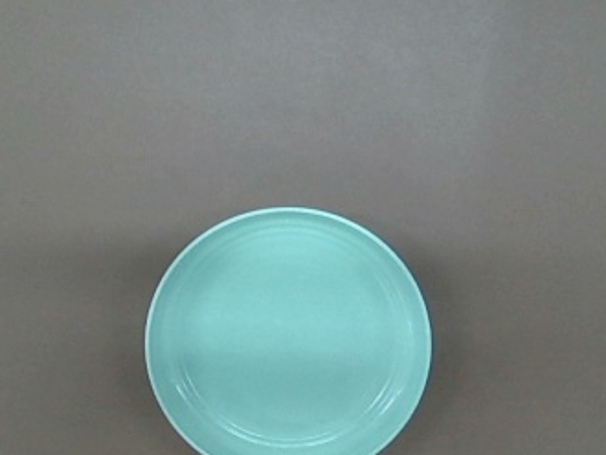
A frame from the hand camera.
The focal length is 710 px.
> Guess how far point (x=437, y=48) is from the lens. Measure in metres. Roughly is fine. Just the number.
0.49
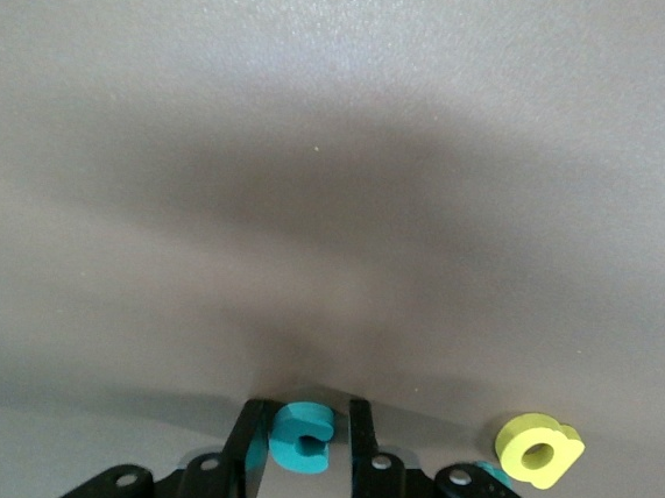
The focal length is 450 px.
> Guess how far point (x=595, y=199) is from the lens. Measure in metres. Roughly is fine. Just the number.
0.13
